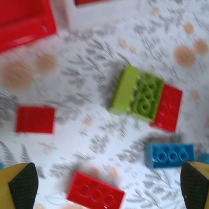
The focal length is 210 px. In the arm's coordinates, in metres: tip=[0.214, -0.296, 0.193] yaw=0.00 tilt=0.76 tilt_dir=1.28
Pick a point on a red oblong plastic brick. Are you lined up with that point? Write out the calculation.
Red oblong plastic brick: at (95, 194)
Spot straight below the gripper: (71, 160)
Offset right in the image: about 0.026 m
Offset up in the image: about -0.039 m
Image right, in the arm's axes = (cos(yaw), sin(yaw)) = (cos(0.00), sin(0.00)) = (1.000, 0.000)
Image up, in the arm's axes = (-sin(yaw), cos(yaw)) = (0.000, 1.000)
Move = offset right * image right + offset up * image up = 0.026 * (1.000, 0.000) + (-0.039) * (0.000, 1.000) = (0.026, -0.039) m
Target = tip + move = (0.214, -0.296) + (0.026, -0.039) = (0.240, -0.335) m
Length of the move = sqrt(0.026^2 + (-0.039)^2) = 0.047 m
Lined up (within 0.02 m)? 0.047 >= 0.02, so no
